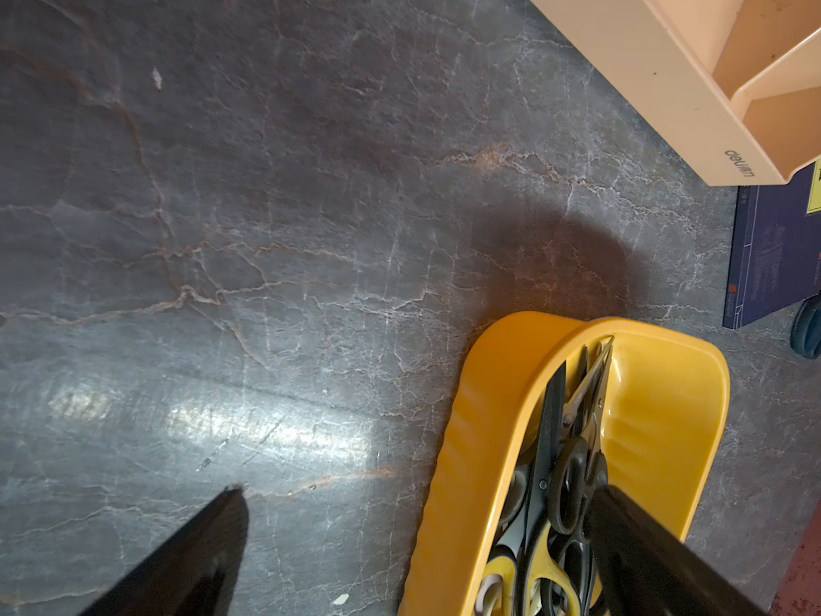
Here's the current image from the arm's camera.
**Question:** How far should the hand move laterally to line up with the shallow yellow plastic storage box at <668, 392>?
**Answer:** Probably 16.3 cm right.

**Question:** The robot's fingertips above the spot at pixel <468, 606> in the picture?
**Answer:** Yes.

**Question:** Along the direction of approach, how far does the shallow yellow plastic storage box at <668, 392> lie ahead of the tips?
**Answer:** Close to 12.1 cm.

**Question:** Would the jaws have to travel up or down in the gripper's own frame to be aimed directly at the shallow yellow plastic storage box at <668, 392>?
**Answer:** It's down.

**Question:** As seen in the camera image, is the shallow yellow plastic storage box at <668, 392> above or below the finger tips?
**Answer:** The shallow yellow plastic storage box at <668, 392> appears above the finger tips in the camera image.

